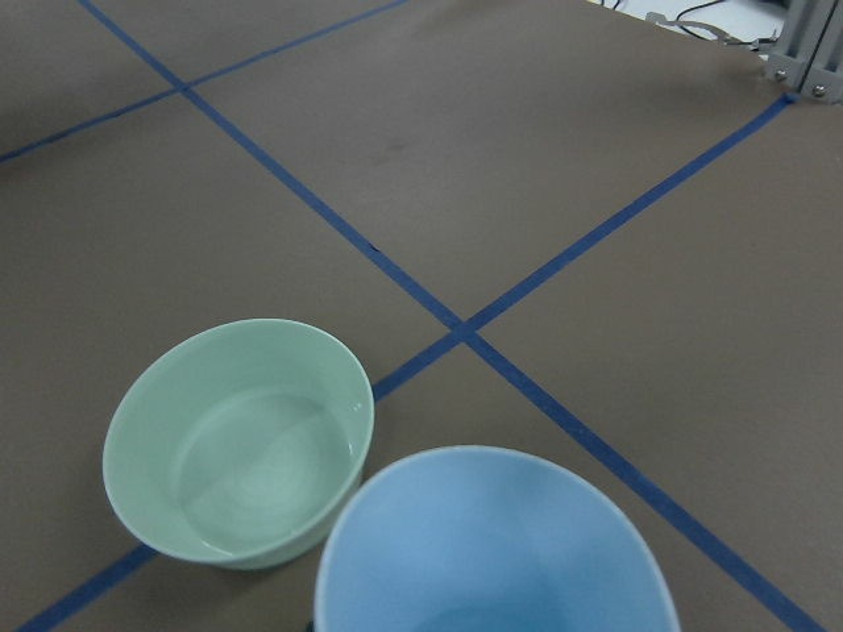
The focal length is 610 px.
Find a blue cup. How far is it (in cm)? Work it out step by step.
Location: (494, 540)
Edge pixels: (328, 539), (643, 539)
Size in pixels = 643 - 328 = 315 px
Physical size: about 8.6 cm
Depth = focal length * physical size / size in pixels = 610 * 8.6 / 315 = 16.7 cm
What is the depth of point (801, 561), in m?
0.261
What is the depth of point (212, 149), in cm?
50.4
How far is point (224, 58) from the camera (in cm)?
60.9
